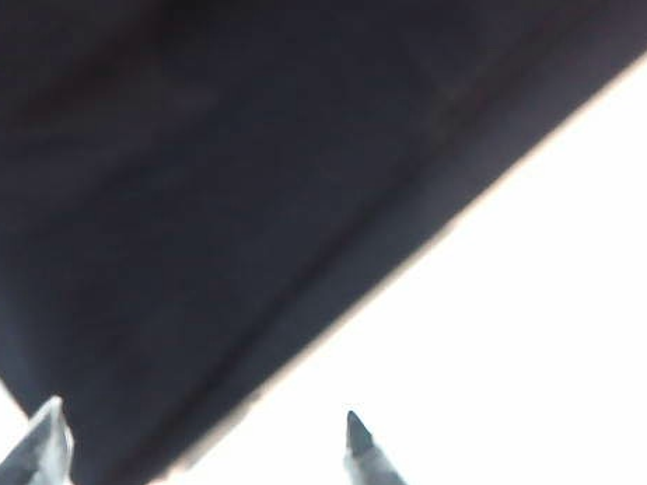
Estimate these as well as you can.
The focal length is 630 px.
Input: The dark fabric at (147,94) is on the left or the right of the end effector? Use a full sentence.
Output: To bring the tool in line with the dark fabric at (147,94), nudge it left.
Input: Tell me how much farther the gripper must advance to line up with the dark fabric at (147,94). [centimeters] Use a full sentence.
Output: Moving straight along its axis, the tool tip reaches the level of the dark fabric at (147,94) after 10.3 centimeters.
